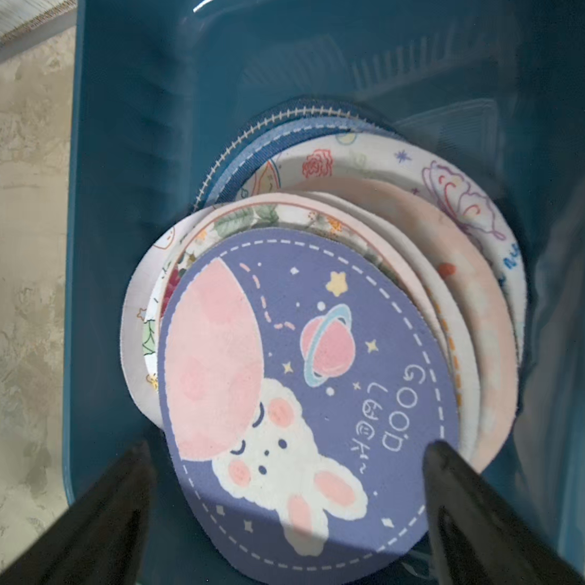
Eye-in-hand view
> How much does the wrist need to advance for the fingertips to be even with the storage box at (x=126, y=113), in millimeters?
187 millimeters along the approach axis.
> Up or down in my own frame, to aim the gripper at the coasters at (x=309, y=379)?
Move the gripper down.
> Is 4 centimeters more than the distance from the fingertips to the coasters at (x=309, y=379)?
No
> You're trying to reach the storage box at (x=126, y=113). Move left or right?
From what I can see, left.
